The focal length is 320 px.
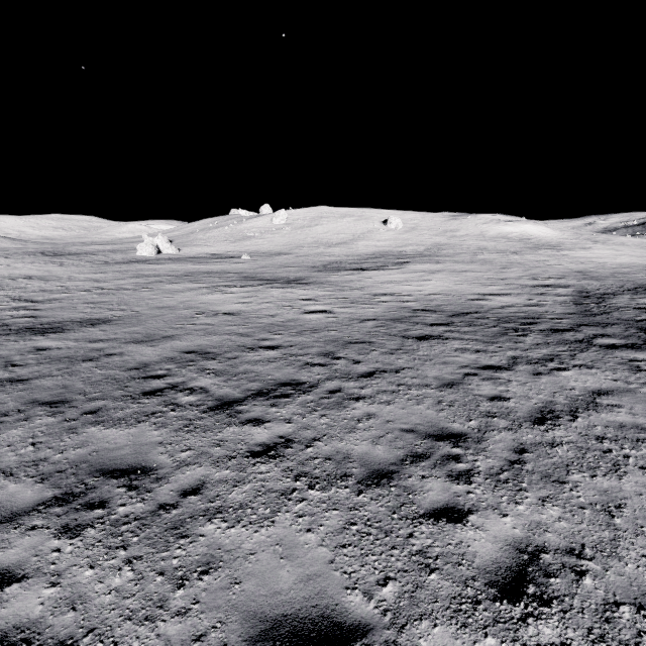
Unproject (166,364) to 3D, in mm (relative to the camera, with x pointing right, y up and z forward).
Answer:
(-4977, -1328, 10242)

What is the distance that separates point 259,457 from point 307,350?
561 cm

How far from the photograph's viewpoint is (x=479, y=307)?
56.5ft

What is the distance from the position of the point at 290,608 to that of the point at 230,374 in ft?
21.5

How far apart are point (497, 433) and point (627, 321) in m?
12.7

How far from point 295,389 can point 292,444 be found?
7.63 feet

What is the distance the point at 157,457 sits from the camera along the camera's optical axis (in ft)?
19.5

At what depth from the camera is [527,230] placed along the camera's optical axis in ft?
194

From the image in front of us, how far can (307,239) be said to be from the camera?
57.7m

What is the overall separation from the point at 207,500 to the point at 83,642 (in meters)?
1.90

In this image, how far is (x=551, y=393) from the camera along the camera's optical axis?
318 inches

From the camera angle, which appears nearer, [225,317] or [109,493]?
[109,493]

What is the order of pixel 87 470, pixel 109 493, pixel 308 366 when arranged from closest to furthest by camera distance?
pixel 109 493, pixel 87 470, pixel 308 366

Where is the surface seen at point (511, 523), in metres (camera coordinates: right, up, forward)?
(2.62, -2.79, 4.50)

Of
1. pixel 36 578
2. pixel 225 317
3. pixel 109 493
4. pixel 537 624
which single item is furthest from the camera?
pixel 225 317

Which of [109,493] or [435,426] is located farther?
[435,426]

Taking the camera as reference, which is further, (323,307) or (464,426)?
(323,307)

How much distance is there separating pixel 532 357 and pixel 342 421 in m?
7.17

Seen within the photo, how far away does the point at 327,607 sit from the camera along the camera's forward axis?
11.6ft

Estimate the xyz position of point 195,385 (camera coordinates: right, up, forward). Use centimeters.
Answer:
(-349, -170, 883)

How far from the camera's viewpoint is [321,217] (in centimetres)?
7150

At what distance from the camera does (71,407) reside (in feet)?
25.5

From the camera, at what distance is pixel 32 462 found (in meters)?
5.87
